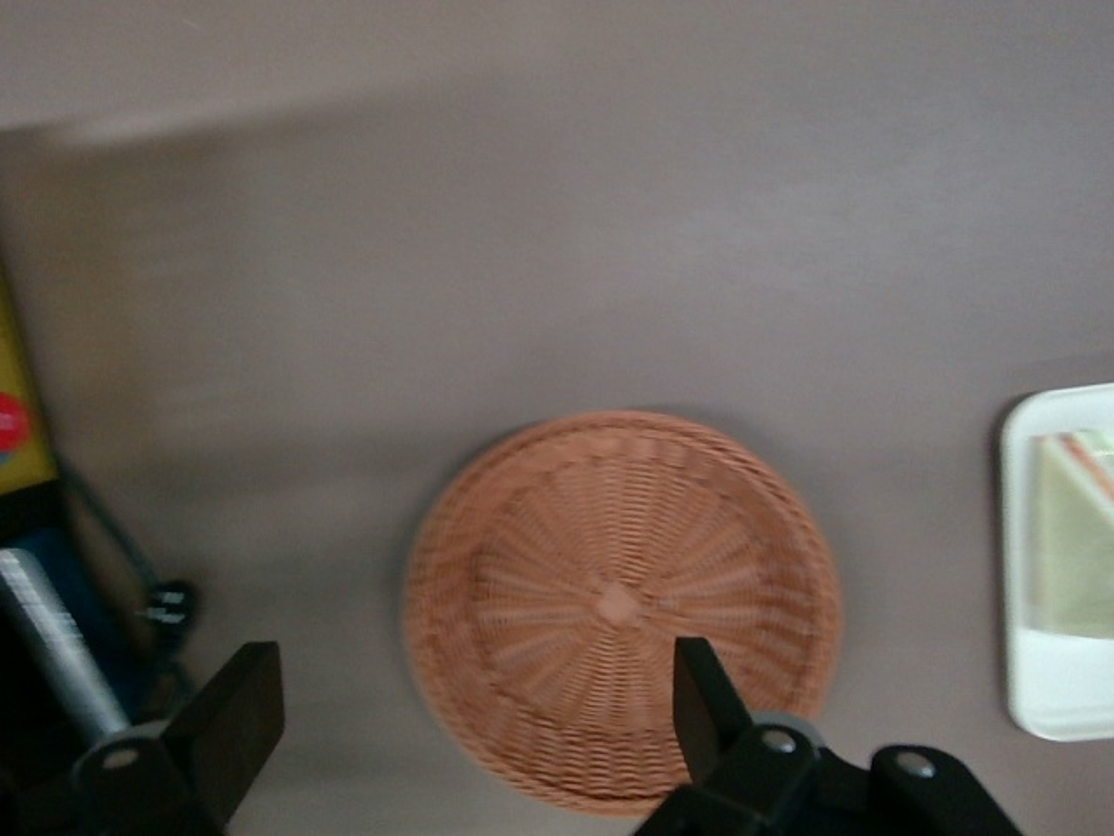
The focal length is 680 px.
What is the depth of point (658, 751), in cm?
50.1
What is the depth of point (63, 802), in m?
0.10
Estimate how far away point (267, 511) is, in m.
0.52
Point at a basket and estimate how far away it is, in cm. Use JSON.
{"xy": [604, 535], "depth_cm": 49.3}
